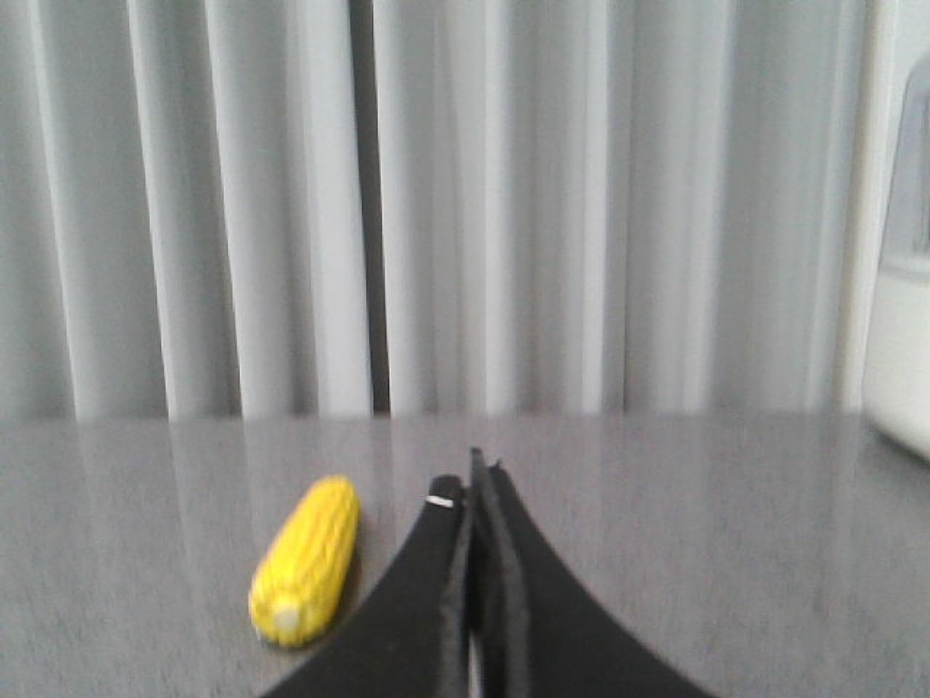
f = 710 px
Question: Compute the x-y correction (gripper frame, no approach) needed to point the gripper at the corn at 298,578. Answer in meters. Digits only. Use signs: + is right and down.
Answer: -0.096, 0.202

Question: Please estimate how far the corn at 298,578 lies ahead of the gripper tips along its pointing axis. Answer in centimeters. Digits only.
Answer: 23.4

